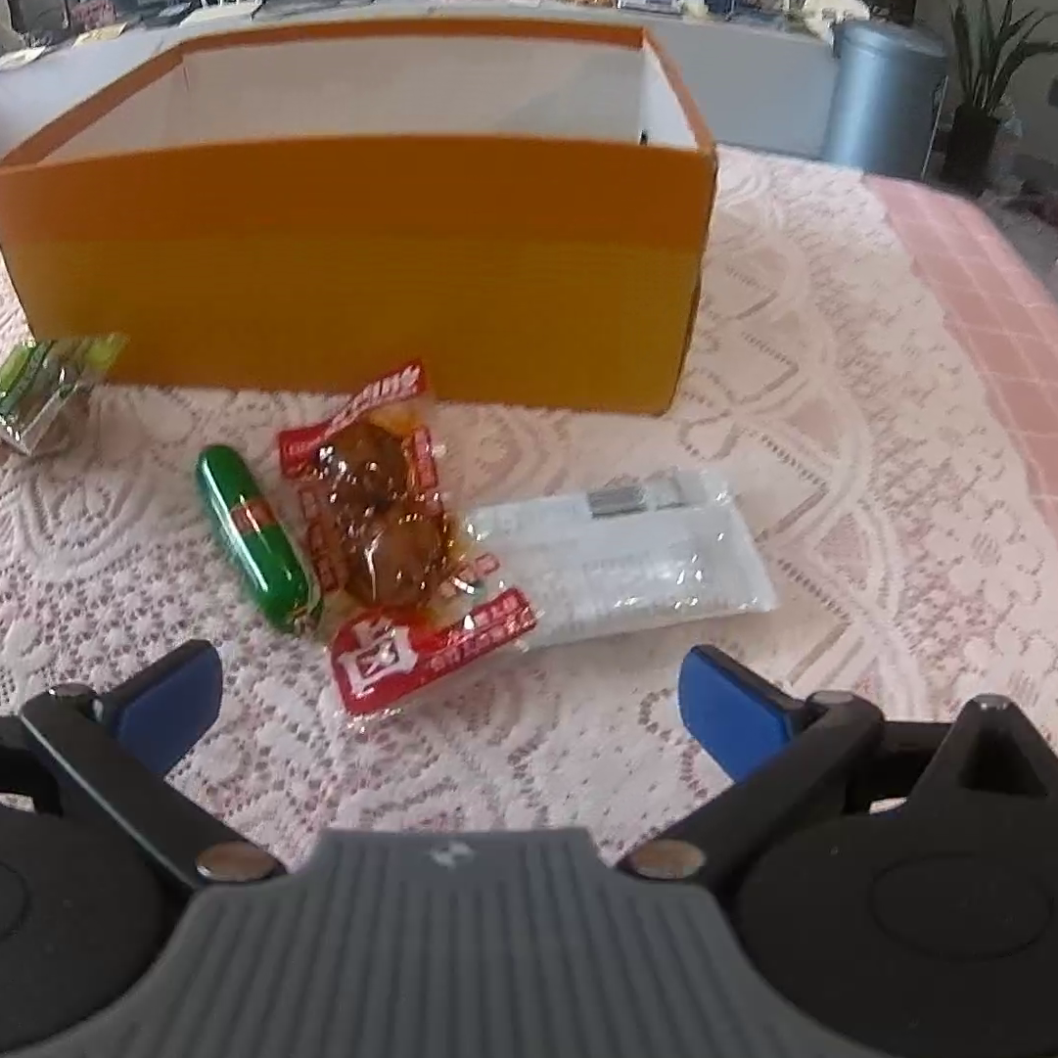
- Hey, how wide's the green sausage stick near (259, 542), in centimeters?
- About 2 centimeters.
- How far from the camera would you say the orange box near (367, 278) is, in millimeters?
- About 261 millimeters.
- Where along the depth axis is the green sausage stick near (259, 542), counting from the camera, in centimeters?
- About 23 centimeters.
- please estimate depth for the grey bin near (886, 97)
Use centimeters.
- About 117 centimeters.
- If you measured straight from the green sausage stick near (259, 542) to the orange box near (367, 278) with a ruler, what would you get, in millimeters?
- About 103 millimeters.
